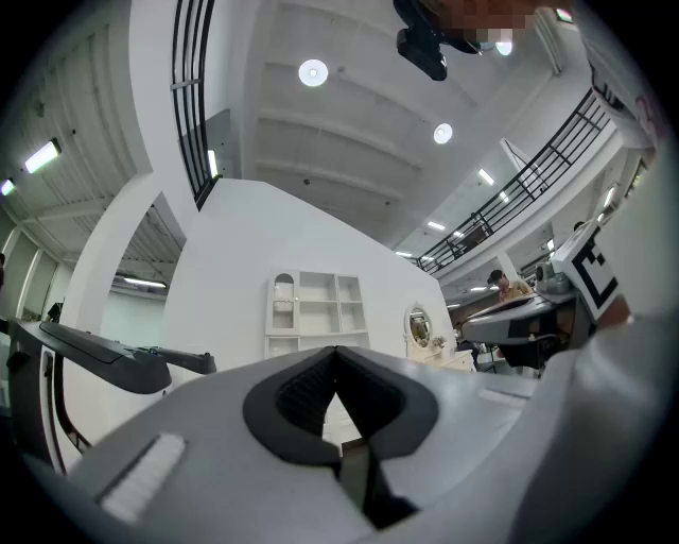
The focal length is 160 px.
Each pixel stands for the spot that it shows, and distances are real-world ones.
The segment joining point 369,174 and point 444,154 has a length of 2.4 m.
Seen from the camera, point 222,326 lies at a depth of 1.3 m.
The camera's distance to point 444,154 comes out to 3.7 m.
Along the camera's viewing axis, point 424,235 is 5.8 m out.
The estimated depth of point 273,140 from the camera is 3.5 m.
Along the camera's viewing axis, point 369,174 is 4.6 m out.
